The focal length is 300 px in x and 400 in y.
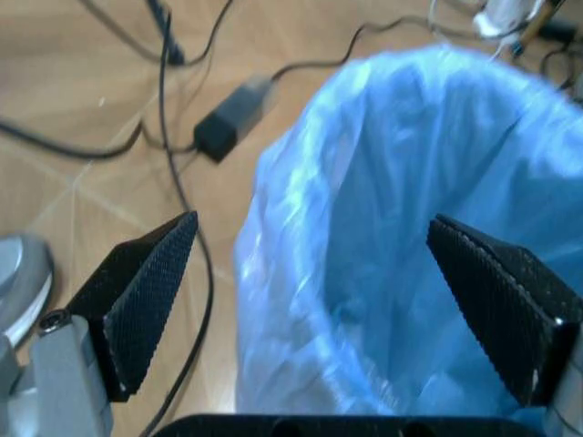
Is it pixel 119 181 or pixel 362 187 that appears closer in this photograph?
pixel 362 187

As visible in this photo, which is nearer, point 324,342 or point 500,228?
point 324,342

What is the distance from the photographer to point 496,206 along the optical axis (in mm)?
223

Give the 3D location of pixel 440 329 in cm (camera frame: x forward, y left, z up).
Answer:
(28.9, -14.7, -8.0)

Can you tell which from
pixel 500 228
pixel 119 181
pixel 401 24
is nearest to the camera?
pixel 500 228

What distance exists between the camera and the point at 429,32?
2.514 ft

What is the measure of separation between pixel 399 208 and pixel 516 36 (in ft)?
2.587

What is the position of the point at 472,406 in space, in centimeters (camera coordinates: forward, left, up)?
(28.2, -17.5, -13.4)

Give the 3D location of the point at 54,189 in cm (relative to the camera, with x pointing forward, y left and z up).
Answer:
(42.1, 34.1, 3.3)

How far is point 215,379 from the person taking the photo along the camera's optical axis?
329mm

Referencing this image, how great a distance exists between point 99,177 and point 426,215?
17.64 inches

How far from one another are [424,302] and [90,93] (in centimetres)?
59.3

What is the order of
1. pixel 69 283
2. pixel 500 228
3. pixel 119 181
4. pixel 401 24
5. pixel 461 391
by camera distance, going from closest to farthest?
pixel 500 228 → pixel 461 391 → pixel 69 283 → pixel 119 181 → pixel 401 24

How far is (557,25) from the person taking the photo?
0.816 m

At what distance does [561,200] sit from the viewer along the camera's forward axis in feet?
0.645

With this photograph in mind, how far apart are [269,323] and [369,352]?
0.265m

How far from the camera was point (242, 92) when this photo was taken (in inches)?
20.55

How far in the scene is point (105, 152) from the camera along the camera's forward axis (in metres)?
0.465

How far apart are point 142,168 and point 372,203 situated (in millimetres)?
366

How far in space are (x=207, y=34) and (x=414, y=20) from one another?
541 mm

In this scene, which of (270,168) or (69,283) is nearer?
(270,168)

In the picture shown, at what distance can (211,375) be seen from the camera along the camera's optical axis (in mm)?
331

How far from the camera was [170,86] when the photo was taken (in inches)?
21.90
